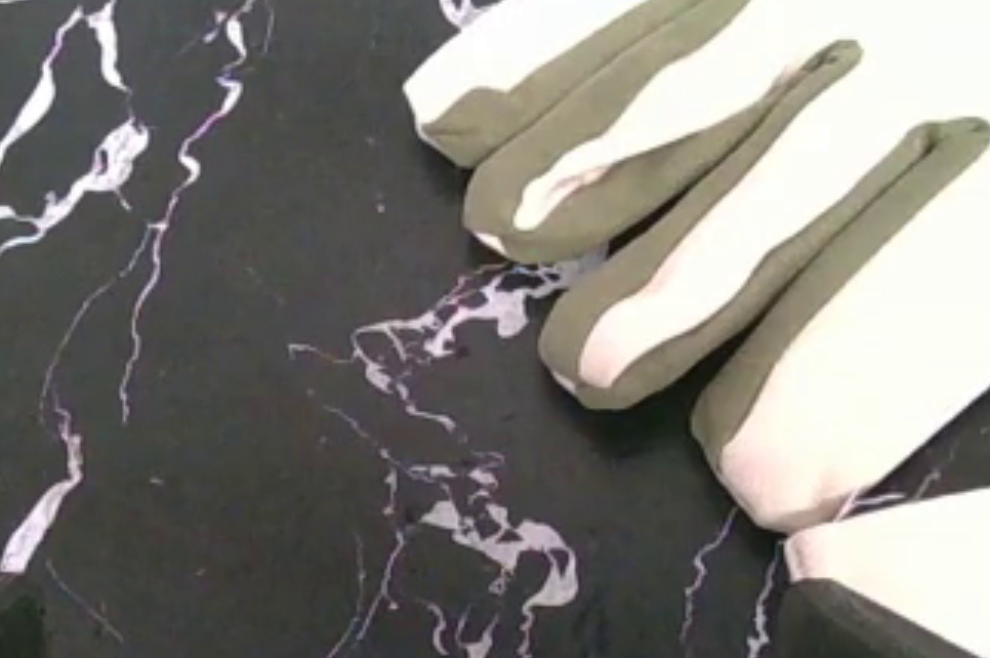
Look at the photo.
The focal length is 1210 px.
Prompt: Is the gap between the fingertips and the glove located at (948, 44) smaller than 7.4 centimeters?
[1] Yes
[2] No
Response: [2]

